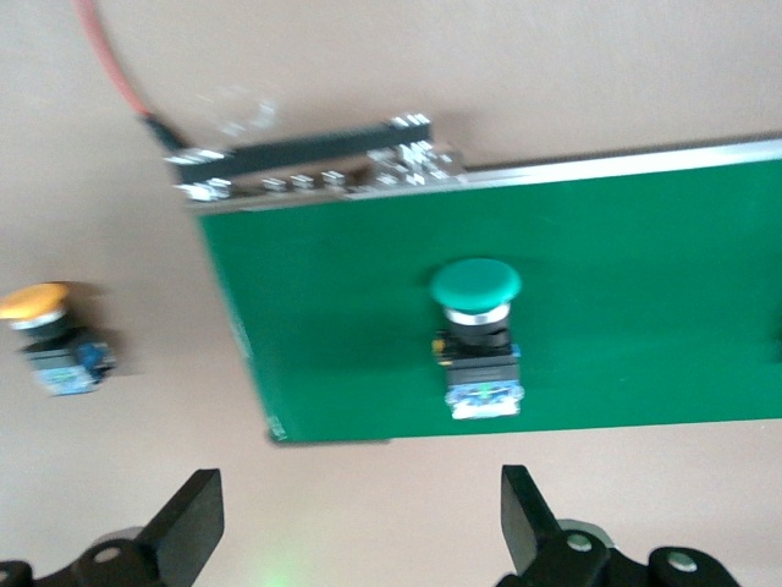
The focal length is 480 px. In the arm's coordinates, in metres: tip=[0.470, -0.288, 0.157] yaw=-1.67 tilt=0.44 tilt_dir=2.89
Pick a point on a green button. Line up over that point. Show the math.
Green button: pixel (471, 286)
Where the gripper would land: (386, 326)
Error right in the image ≈ 0.041 m
Error up in the image ≈ 0.030 m
Image right, in the arm's axes = (cos(yaw), sin(yaw)) = (cos(-1.67), sin(-1.67)) = (-0.099, -0.995)
Image up, in the arm's axes = (-sin(yaw), cos(yaw)) = (0.995, -0.099)
Move = error right × image right + error up × image up = 0.041 × (-0.099, -0.995) + 0.030 × (0.995, -0.099) = (0.026, -0.044) m
Goal = tip + move = (0.470, -0.288) + (0.026, -0.044) = (0.496, -0.332) m
Length of the move = √(0.026² + (-0.044)²) = 0.051 m
Already lined up (within 0.02 m)? 0.051 ≥ 0.02, so no
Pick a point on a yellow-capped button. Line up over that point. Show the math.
Yellow-capped button: pixel (31, 302)
Where the gripper would land: (386, 326)
Error right in the image ≈ -0.239 m
Error up in the image ≈ -0.016 m (as if seen from straight overhead; perspective puts the point's pixel above the landing spot)
Image right, in the arm's axes = (cos(yaw), sin(yaw)) = (cos(-1.67), sin(-1.67)) = (-0.099, -0.995)
Image up, in the arm's axes = (-sin(yaw), cos(yaw)) = (0.995, -0.099)
Move = error right × image right + error up × image up = -0.239 × (-0.099, -0.995) + (-0.016) × (0.995, -0.099) = (0.008, 0.239) m
Goal = tip + move = (0.470, -0.288) + (0.008, 0.239) = (0.478, -0.049) m
Length of the move = √(0.008² + 0.239²) = 0.239 m
Already lined up (within 0.02 m)? 0.239 ≥ 0.02, so no
